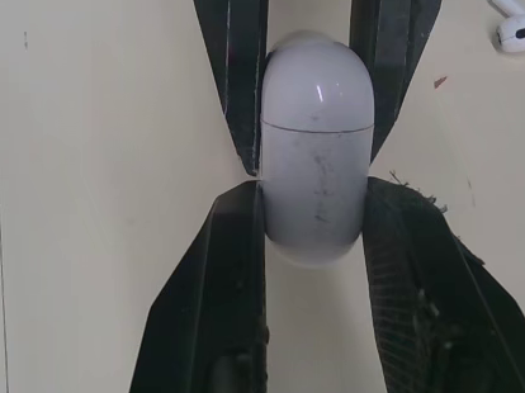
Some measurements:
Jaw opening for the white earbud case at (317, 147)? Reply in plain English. The real width of the white earbud case at (317, 147) is roughly 0.8 inches.
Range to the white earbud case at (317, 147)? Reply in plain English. The photo places the white earbud case at (317, 147) at a depth of 3.2 inches.
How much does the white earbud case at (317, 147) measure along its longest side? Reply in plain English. The maximum extent of the white earbud case at (317, 147) is roughly 1.6 inches.
